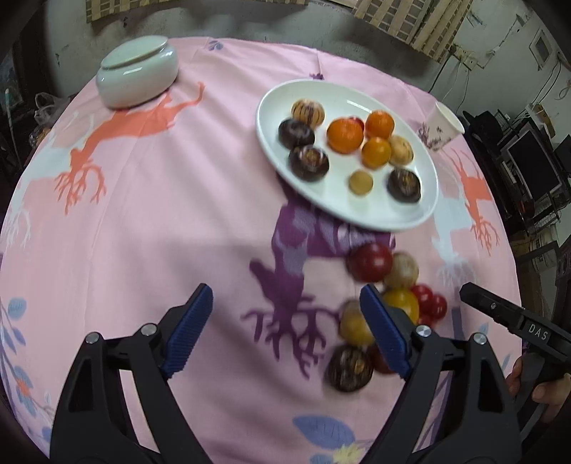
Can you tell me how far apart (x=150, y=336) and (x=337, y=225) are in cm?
19.2

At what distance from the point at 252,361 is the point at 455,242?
0.306m

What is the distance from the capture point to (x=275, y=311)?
0.173 meters

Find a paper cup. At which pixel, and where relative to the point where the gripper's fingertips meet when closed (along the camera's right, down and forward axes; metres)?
(444,125), offset (0.264, -0.204, 0.132)

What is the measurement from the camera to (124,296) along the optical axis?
0.144 meters

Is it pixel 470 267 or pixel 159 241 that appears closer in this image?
pixel 159 241

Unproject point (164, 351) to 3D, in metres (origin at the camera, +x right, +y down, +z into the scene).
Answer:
(-0.044, 0.046, 0.062)

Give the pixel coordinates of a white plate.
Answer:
(357, 213)

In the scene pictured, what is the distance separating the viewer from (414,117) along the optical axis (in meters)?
0.367

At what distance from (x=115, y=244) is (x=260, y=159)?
0.173 meters

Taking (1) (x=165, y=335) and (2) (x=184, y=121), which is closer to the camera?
(1) (x=165, y=335)

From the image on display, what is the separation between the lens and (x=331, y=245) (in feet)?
0.683

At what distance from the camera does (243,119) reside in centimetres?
24.9

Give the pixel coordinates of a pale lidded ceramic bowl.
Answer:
[137, 76]

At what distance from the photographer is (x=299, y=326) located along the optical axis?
0.172 metres

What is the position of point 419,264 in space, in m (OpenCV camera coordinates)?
(0.160, 0.044, 0.225)

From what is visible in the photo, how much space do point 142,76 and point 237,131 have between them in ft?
0.557

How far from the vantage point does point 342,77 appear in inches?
14.01

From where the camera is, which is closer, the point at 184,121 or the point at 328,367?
the point at 328,367

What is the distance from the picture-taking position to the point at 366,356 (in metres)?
0.155
